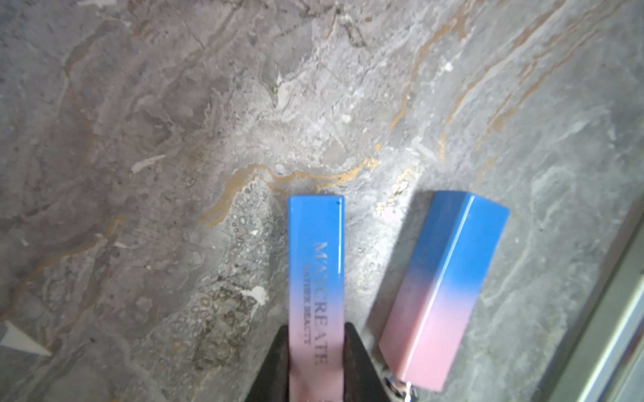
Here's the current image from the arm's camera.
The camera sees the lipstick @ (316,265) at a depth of 7.6 centimetres.
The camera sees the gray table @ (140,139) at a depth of 8.3 centimetres.
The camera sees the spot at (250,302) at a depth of 9.3 centimetres.
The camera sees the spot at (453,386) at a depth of 10.6 centimetres.
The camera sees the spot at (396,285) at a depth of 9.8 centimetres.
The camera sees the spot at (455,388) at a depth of 10.6 centimetres.
